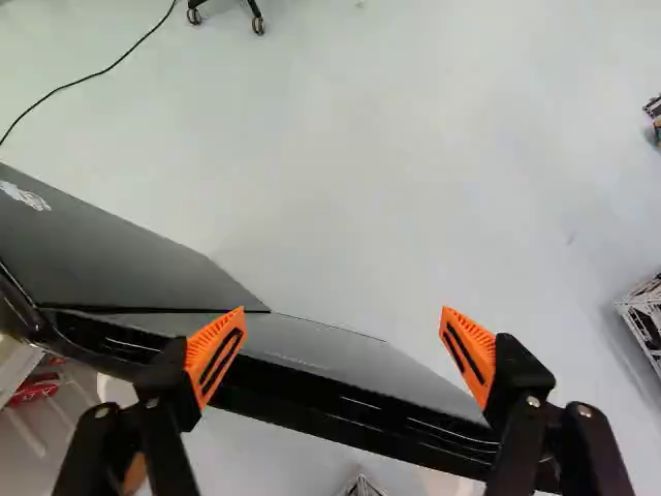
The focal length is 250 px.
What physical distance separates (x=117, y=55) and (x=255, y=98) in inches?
34.56

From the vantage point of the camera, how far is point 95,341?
8.96 inches

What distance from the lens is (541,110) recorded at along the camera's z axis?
119.9 cm

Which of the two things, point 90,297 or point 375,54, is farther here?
point 375,54

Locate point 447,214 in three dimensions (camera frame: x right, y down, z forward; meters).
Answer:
(0.472, -0.193, 1.086)

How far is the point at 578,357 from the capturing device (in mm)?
960

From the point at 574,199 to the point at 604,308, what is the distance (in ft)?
1.587

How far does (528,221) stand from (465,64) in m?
0.883

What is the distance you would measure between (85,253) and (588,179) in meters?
1.739

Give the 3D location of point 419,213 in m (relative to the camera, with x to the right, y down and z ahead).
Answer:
(0.349, -0.197, 1.088)

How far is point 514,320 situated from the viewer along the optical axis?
987mm

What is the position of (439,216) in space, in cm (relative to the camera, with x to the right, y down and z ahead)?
(43.5, -18.3, 108.4)

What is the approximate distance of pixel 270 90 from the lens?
1.245m

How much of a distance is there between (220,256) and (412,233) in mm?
832

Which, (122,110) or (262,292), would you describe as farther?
(122,110)

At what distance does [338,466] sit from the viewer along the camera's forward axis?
868mm

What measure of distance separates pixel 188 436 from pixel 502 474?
116.8 cm

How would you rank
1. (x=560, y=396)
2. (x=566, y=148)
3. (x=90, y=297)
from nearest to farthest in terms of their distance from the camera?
(x=90, y=297) < (x=560, y=396) < (x=566, y=148)

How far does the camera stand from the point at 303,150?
1166mm

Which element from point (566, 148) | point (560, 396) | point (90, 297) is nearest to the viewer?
point (90, 297)

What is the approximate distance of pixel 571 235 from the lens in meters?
1.064

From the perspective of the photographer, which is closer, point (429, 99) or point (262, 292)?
point (262, 292)

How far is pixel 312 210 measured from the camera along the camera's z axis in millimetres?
1086
